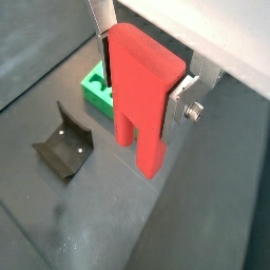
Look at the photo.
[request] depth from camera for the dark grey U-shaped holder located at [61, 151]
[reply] 46.2 cm.
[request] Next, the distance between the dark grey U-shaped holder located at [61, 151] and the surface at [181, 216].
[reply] 33.9 cm.
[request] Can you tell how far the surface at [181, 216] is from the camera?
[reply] 34.7 cm.
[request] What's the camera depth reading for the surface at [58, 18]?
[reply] 61.4 cm.
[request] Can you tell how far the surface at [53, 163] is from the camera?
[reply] 41.7 cm.
